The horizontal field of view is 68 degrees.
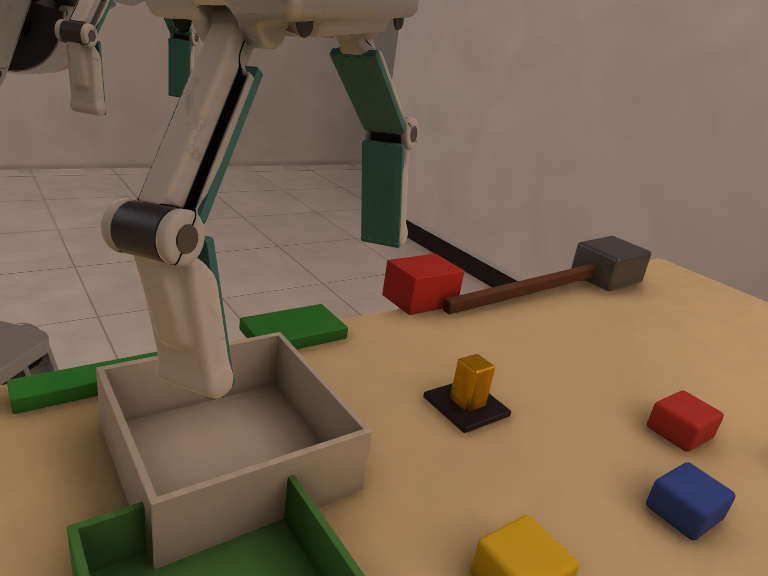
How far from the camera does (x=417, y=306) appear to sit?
2.291 feet

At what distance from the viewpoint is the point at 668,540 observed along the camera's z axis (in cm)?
42.3

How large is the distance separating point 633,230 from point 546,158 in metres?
0.491

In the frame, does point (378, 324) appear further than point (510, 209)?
No

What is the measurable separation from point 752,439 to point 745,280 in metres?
1.509

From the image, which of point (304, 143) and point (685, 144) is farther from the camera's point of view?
point (304, 143)

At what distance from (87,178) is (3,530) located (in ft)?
11.451

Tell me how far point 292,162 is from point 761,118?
3238mm

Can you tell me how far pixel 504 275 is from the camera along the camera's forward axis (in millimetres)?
2659

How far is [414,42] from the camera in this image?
2967 mm

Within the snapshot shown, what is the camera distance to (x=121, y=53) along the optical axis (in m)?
3.423

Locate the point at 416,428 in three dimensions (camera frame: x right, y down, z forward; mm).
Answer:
(28, 123, 502)

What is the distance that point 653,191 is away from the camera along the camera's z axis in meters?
2.036

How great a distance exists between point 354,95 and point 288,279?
7.402 ft

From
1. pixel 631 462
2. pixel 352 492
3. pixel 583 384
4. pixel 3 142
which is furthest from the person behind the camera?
pixel 3 142

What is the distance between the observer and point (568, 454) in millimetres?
498

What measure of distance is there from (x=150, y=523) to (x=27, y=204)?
309.5 cm

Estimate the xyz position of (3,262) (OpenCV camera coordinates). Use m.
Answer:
(-1.510, -0.101, 2.280)

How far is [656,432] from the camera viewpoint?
544 mm

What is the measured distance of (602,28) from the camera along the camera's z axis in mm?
2111

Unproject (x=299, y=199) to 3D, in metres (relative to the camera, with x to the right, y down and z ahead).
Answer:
(-0.529, -0.554, 3.598)

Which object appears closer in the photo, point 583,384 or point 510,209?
point 583,384

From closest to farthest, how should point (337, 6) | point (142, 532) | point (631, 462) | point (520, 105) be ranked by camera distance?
point (337, 6)
point (142, 532)
point (631, 462)
point (520, 105)
